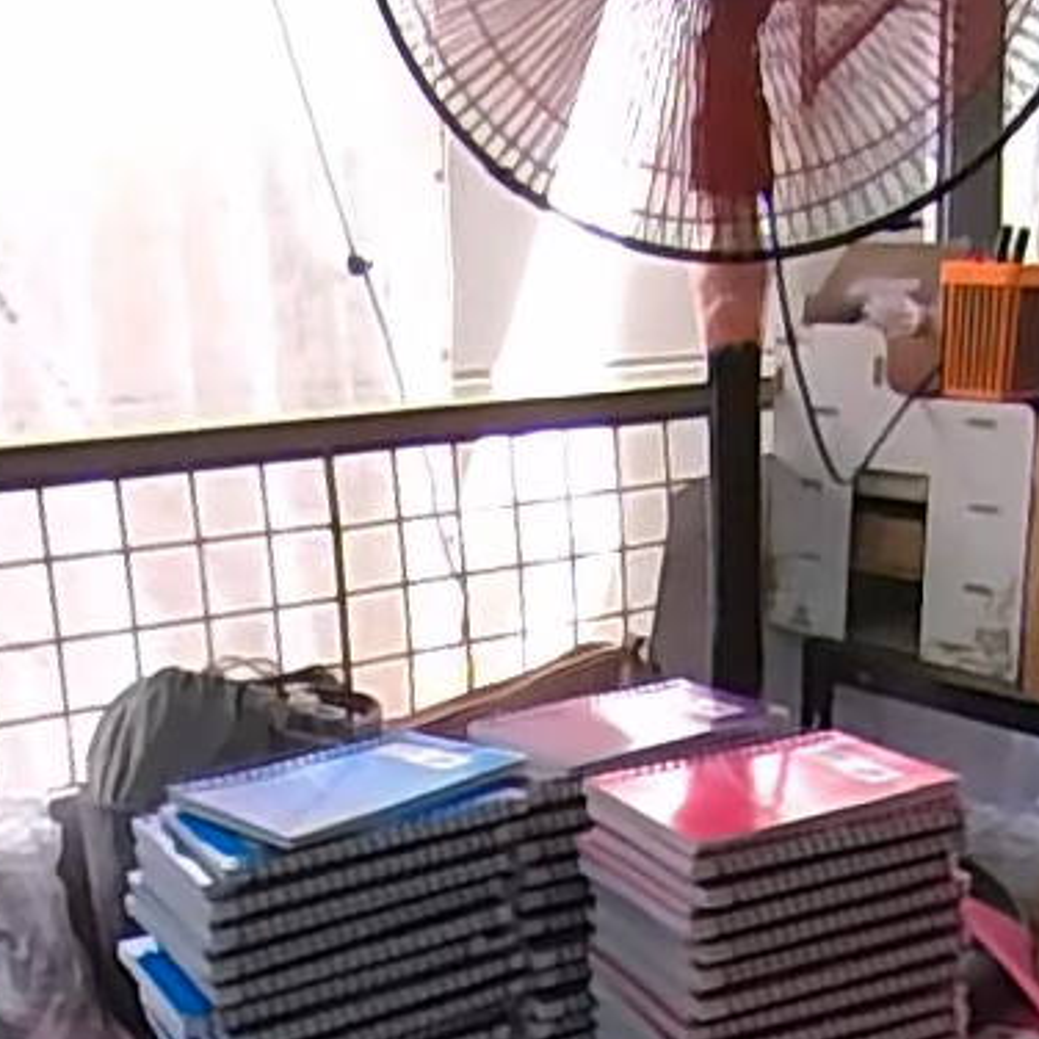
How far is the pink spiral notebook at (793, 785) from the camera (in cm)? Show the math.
Edge pixels: (604, 824), (925, 761)
Physical size ≈ 13.5 cm
Size in pixels = √((925 − 604)² + (824 − 761)²) = 327 px
Focal length ≈ 1540 px
Depth = focal length × physical size / size in pixels = 1540 × 13.5 / 327 = 63.6 cm
